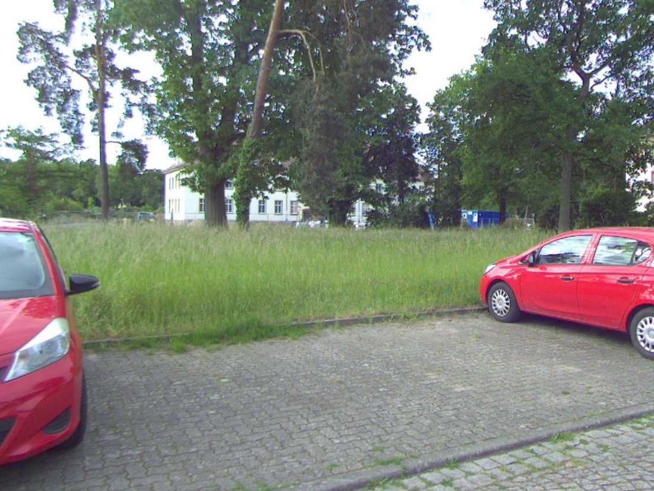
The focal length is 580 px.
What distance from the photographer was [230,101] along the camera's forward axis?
94.8ft

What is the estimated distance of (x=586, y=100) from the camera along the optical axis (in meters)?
33.8

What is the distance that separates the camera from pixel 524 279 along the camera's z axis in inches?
323

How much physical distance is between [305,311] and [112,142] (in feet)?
132

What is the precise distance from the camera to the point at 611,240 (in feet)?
24.4

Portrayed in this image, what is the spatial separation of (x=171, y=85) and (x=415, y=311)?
2286 centimetres

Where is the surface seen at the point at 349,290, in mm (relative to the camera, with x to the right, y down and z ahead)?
(377, 685, 9257)

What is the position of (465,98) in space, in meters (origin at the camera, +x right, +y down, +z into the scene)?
(6.96, -7.07, 28.16)

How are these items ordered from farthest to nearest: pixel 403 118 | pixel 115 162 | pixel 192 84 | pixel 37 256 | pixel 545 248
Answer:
pixel 403 118 > pixel 115 162 > pixel 192 84 > pixel 545 248 > pixel 37 256

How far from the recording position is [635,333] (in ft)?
21.7

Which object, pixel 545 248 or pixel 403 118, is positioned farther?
pixel 403 118

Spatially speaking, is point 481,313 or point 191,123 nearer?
point 481,313

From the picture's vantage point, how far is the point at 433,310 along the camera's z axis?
29.7ft

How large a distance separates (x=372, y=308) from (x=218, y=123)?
21.3 metres

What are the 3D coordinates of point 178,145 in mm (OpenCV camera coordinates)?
(-7833, -5102, 31047)

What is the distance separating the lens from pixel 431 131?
176 feet

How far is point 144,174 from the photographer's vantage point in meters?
43.3

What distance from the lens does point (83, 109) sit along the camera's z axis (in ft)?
146

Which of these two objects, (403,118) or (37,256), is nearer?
(37,256)

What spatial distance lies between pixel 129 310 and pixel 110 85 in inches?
1574

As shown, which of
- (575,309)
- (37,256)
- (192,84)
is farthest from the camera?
(192,84)

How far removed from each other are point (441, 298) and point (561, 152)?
2473 centimetres

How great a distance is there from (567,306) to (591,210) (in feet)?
110
